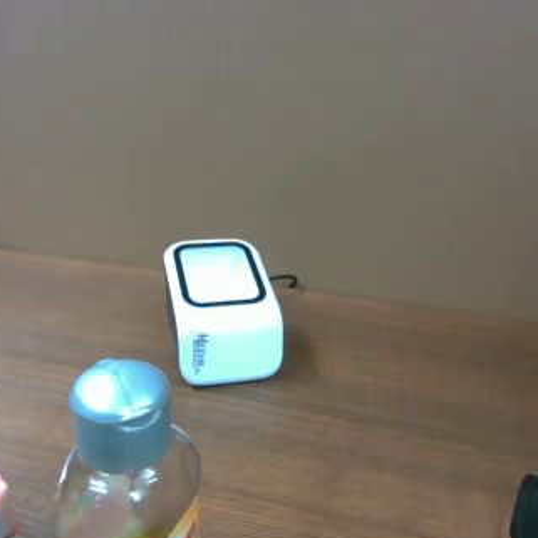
Q: The yellow bottle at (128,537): lateral and vertical shift needed to align the TCP? Use a full sentence.
A: The sideways and vertical offset from the gripper's axis to the yellow bottle is 4.0 cm to the left and 7.2 cm down.
Q: would 10 cm of forward travel leave the gripper short of the yellow bottle
A: No
